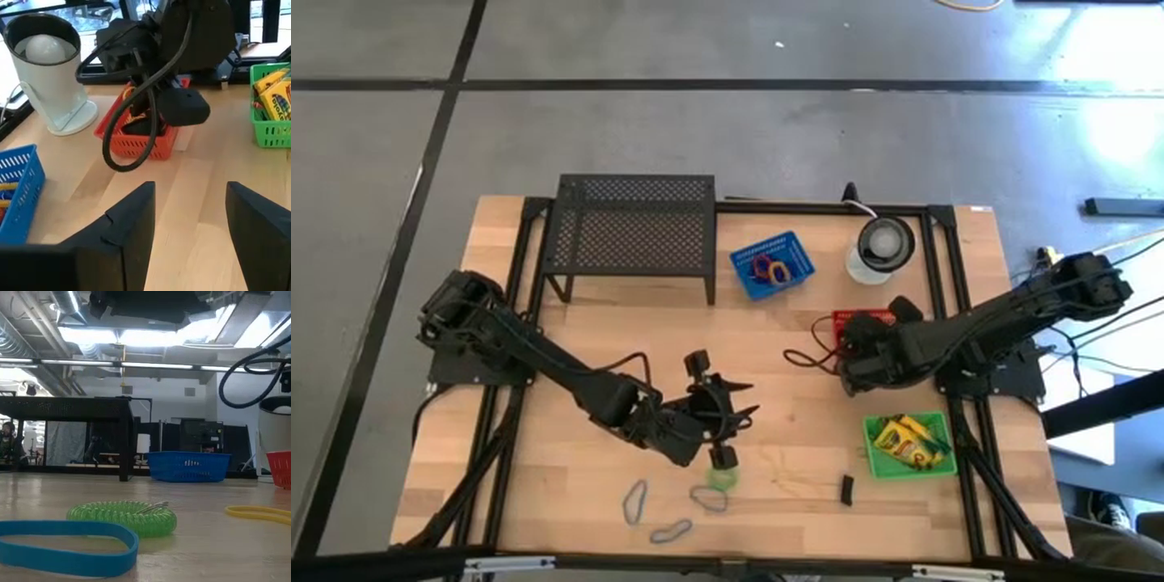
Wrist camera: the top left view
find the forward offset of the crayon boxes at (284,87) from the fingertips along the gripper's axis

11.0 inches

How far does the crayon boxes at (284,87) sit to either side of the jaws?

6.2 inches to the right

